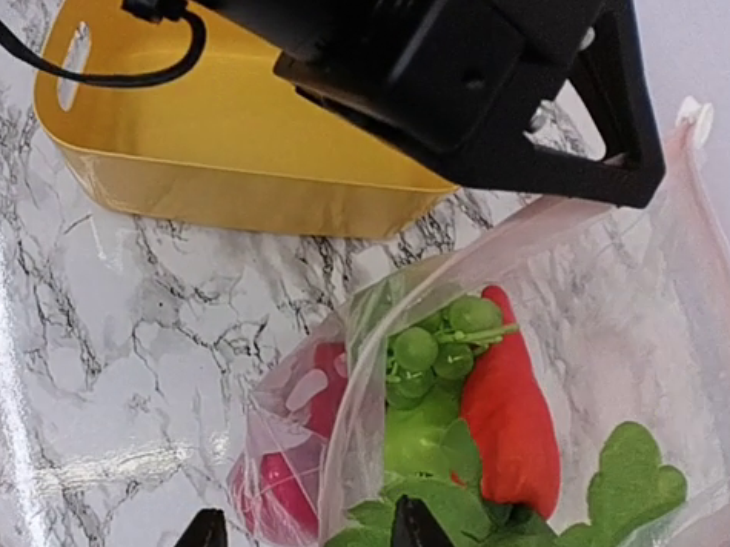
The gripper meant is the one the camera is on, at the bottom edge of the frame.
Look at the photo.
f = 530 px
(1) Operator question: is the yellow rectangular bin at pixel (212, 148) on the right of the gripper? Return JSON.
Solution: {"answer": false}
(2) what's the forward distance to the yellow rectangular bin from the fingertips along the approach axis
Report lengths in metres. Return JSON.
Solution: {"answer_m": 0.372}
